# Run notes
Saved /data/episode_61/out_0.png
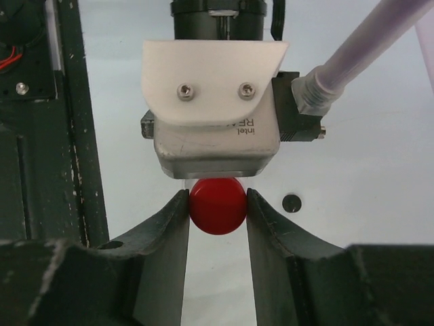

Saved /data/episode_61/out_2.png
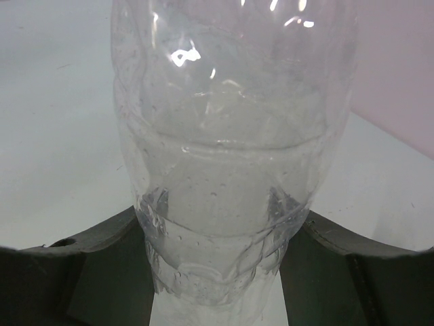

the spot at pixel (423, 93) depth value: 50.3 cm.
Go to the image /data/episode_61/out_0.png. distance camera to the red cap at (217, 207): 13.5 cm.
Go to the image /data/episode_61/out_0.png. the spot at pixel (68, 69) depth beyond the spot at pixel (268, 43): 28.6 cm.
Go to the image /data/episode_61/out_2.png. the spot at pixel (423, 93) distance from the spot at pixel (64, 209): 63.1 cm.
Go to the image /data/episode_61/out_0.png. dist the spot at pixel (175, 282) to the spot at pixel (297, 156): 39.5 cm.
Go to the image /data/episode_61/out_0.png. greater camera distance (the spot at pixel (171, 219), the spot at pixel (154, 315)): The spot at pixel (171, 219).
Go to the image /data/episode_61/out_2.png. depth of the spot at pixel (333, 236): 8.2 cm.
